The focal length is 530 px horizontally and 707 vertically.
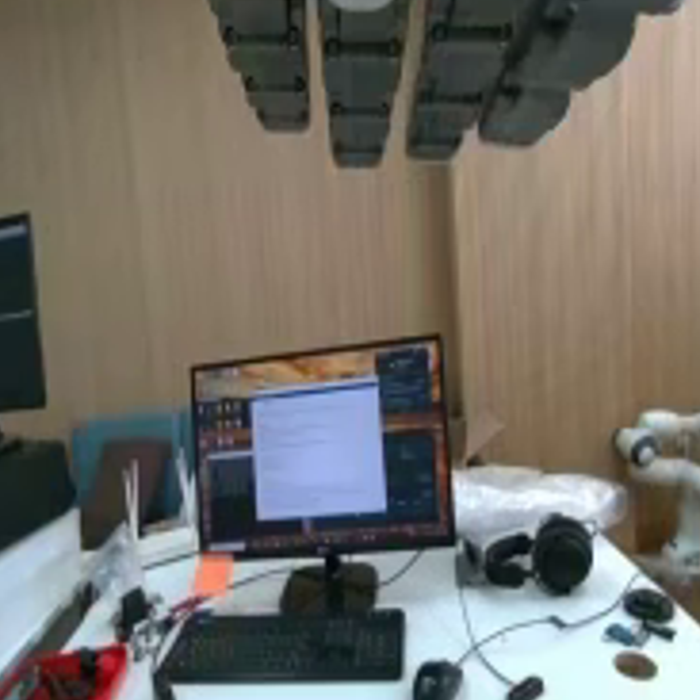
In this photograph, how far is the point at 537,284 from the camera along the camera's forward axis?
8.343 ft

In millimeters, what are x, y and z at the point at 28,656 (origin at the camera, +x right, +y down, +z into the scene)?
(-661, 475, 1035)

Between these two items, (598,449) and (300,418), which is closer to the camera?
(300,418)

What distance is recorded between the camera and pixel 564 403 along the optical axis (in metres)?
2.578

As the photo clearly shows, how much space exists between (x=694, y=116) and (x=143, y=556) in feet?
9.166

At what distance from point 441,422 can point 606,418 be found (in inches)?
74.21

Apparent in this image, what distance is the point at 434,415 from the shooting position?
1.045 meters

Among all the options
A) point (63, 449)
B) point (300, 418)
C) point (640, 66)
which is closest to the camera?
point (300, 418)

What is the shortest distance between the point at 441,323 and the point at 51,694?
2.128 metres

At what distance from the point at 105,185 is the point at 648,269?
8.922ft

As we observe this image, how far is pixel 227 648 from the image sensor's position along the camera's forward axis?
3.081ft

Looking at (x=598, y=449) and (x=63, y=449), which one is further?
(x=598, y=449)

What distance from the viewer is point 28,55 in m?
2.633

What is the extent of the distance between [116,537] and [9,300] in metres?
0.453

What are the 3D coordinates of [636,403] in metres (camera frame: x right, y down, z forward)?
(1.409, 0.199, 2.611)

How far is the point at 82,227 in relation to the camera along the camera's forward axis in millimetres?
2657

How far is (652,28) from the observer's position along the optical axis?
2543mm

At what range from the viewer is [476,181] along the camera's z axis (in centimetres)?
250.9

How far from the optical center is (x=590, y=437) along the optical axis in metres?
2.591

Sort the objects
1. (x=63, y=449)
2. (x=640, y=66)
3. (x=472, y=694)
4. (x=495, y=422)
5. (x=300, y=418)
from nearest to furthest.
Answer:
(x=472, y=694), (x=300, y=418), (x=63, y=449), (x=495, y=422), (x=640, y=66)

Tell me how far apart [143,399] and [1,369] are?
5.294ft

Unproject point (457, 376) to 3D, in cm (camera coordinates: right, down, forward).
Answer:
(53.3, 10.2, 264.1)

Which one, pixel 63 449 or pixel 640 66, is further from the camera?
pixel 640 66
